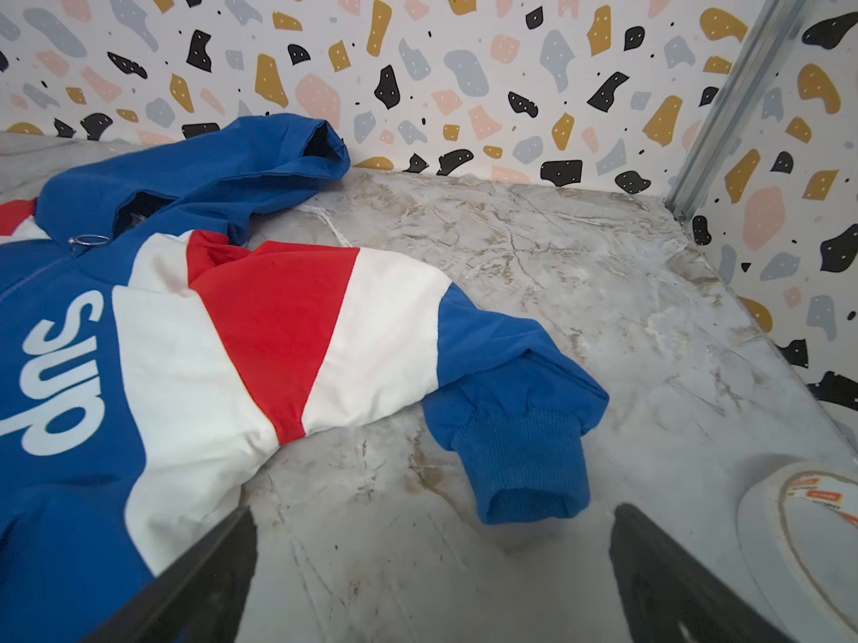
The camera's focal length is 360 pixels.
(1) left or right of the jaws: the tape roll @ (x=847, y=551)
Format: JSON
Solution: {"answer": "right"}
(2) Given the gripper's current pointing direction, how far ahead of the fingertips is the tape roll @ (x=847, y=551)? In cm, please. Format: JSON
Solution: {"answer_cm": 5}
